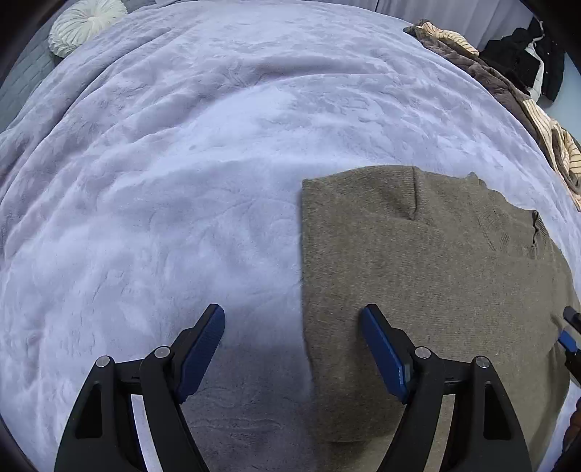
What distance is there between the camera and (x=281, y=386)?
119 millimetres

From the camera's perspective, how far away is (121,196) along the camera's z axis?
15.4 centimetres

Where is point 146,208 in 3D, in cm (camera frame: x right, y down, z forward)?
(-11.9, -3.3, 15.2)

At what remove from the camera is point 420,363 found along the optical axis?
0.067m

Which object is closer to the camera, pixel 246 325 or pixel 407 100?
pixel 246 325

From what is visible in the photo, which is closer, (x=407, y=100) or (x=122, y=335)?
(x=122, y=335)

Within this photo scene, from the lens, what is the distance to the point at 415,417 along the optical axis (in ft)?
0.144

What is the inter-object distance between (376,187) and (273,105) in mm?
135

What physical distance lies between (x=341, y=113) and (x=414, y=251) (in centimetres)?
15.2

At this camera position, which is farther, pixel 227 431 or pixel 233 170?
pixel 233 170

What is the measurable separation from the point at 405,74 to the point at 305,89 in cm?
17.4

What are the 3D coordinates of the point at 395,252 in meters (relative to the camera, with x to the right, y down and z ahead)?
(0.067, 0.002, 0.136)

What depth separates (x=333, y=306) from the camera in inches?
4.95

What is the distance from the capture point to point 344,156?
0.574ft

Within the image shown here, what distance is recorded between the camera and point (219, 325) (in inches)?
4.46

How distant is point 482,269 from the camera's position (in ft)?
0.444

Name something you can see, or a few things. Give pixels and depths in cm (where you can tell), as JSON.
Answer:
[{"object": "pale lavender bedspread", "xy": [189, 174], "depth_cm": 15.8}, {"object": "olive-brown knit sweater", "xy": [429, 276], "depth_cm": 13.2}, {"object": "round white cushion", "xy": [85, 25]}]

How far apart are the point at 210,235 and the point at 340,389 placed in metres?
0.132
